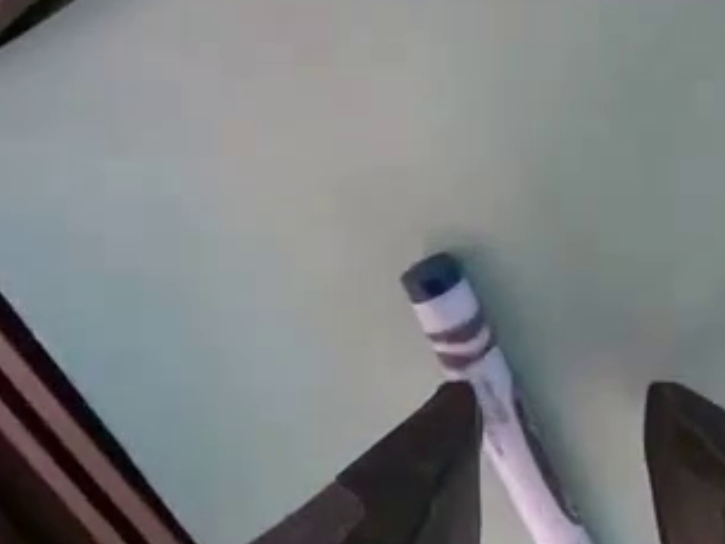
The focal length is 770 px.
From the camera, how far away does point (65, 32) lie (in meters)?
0.119

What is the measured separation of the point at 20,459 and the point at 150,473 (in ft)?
0.107

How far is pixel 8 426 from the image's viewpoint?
16.1 centimetres

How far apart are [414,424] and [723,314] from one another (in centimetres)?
4.1

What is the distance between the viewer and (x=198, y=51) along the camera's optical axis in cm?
11.1

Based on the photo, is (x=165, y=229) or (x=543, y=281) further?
(x=165, y=229)

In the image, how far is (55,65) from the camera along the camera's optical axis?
0.122 m

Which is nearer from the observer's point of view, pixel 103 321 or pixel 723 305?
pixel 723 305

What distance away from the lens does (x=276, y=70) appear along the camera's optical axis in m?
0.106

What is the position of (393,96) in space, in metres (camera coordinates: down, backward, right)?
(-0.023, -0.100, 0.004)

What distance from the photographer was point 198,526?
6.36 inches

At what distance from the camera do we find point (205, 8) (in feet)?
0.352

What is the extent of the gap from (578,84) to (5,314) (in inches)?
4.40

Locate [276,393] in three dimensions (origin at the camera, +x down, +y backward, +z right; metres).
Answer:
(0.020, -0.132, -0.014)

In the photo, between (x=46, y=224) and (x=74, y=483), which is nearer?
(x=46, y=224)

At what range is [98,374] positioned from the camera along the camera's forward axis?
0.499 feet

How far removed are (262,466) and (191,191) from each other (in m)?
0.052
